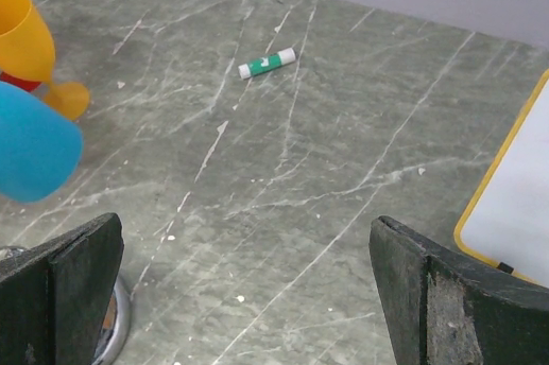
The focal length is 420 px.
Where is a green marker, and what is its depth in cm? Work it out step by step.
Position in the image: (259, 66)
Opposite edges: (240, 73), (294, 54)
Size in the image = sqrt((294 - 240)^2 + (73 - 54)^2) = 57 px
Actual size ≈ 8.2 cm
Distance = focal length * actual size / size in the image = 420 * 8.2 / 57 = 60.4 cm
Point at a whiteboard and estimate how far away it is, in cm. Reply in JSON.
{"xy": [526, 220], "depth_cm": 41.4}
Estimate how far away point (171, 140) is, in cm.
56.5
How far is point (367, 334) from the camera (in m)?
0.43
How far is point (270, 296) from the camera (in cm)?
46.0
